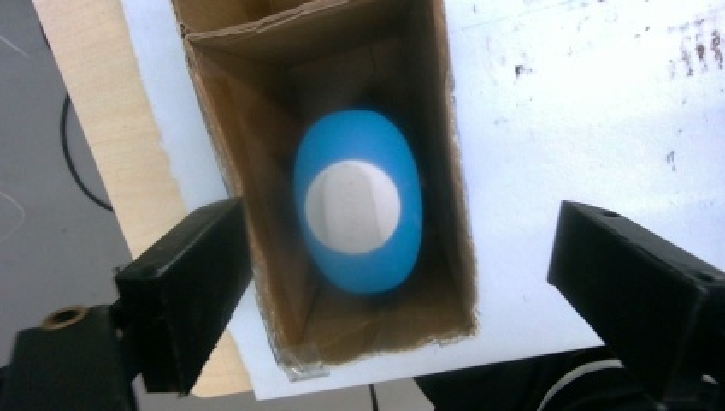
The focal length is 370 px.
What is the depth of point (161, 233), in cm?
35.7
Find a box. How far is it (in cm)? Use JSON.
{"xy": [324, 69], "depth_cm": 29.6}
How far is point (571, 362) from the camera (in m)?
0.47
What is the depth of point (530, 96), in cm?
29.6
